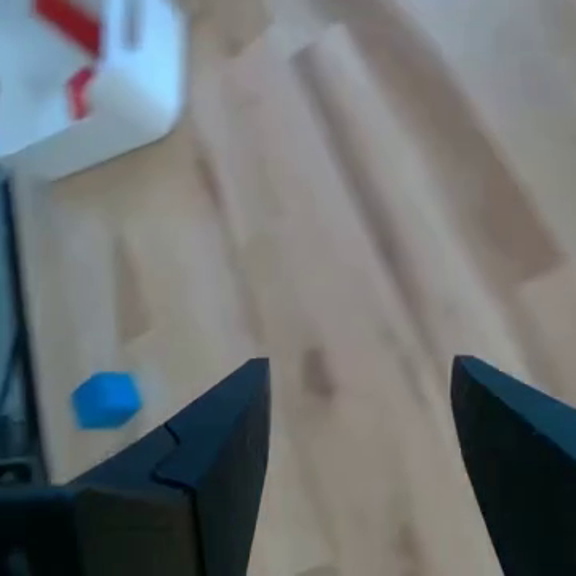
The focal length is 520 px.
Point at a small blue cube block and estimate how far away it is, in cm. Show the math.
Location: (106, 397)
Opposite edges: (72, 400), (141, 400)
Size in pixels = 141 − 72 = 69 px
True size ≈ 4.7 cm
Depth = focal length × true size ÷ size in pixels = 520 × 4.7 ÷ 69 = 35.4 cm
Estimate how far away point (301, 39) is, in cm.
38.2
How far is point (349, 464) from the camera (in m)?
0.294
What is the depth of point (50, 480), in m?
0.408
